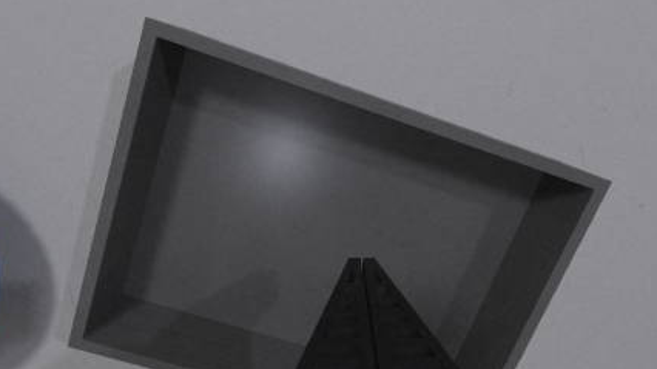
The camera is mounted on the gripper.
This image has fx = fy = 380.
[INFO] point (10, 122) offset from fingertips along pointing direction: 5.0cm
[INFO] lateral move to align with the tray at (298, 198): left: 2.8cm
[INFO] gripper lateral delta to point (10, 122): left: 16.4cm
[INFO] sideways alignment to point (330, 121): left: 1.2cm
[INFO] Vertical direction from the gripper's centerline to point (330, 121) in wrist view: up
